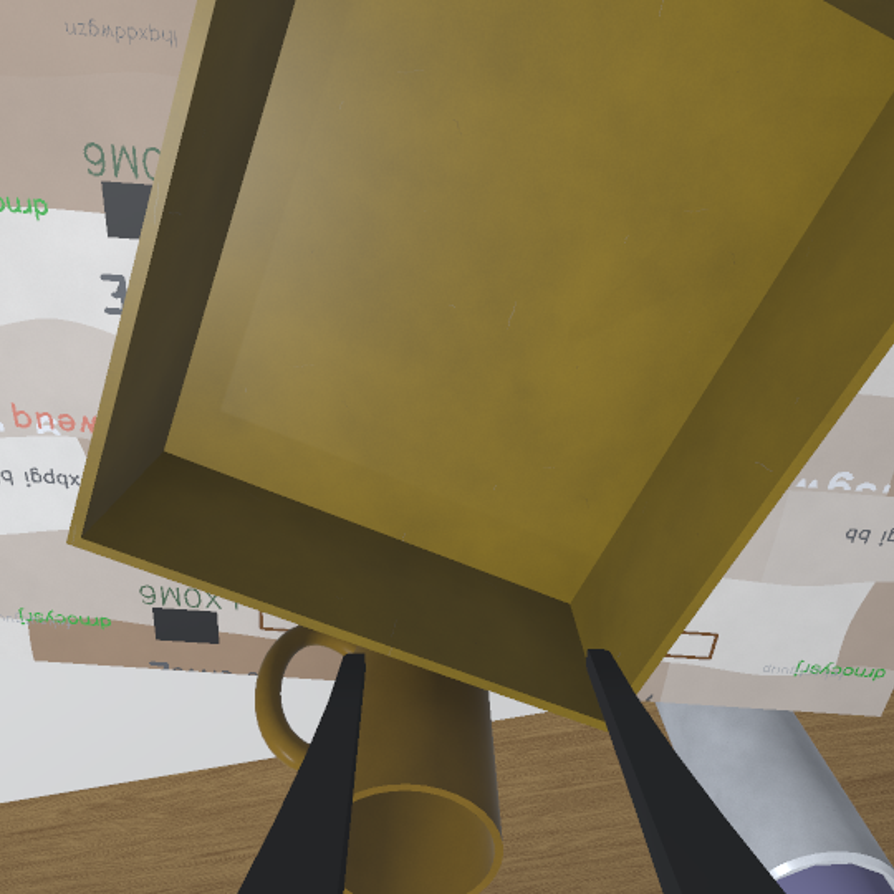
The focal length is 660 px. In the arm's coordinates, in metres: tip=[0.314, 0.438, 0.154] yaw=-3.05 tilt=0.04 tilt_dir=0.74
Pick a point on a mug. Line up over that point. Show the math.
Mug: at (404, 754)
Spot straight below the gripper: (459, 429)
Error right in the image ≈ -0.021 m
Error up in the image ≈ -0.081 m
Image right, in the arm's axes = (cos(yaw), sin(yaw)) = (cos(-3.05), sin(-3.05)) = (-0.996, -0.091)
Image up, in the arm's axes = (-sin(yaw), cos(yaw)) = (0.091, -0.996)
Move = error right * image right + error up * image up = -0.021 * (-0.996, -0.091) + (-0.081) * (0.091, -0.996) = (0.014, 0.083) m
New position = tip + move = (0.314, 0.438) + (0.014, 0.083) = (0.328, 0.521) m
Length of the move = sqrt(0.014^2 + 0.083^2) = 0.084 m
Lined up before moving (within 0.02 m)? 0.084 >= 0.02, so no
